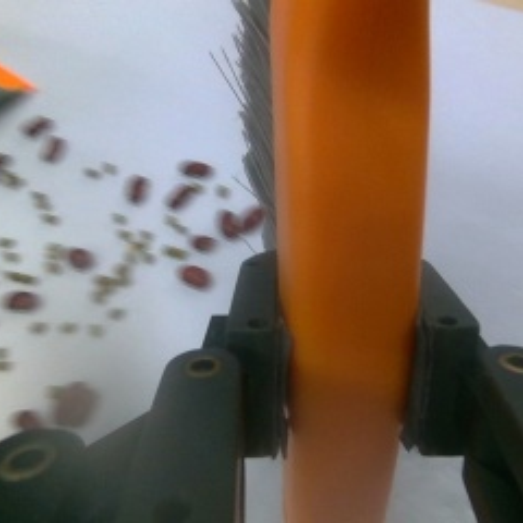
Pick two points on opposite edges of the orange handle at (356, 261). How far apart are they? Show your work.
Actual size ~ 2.3 cm
Opposite edges: (280, 261), (419, 261)
Size in pixels = 419 - 280 = 139 px
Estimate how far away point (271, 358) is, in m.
0.075
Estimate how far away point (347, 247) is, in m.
0.073
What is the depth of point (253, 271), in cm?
9.7
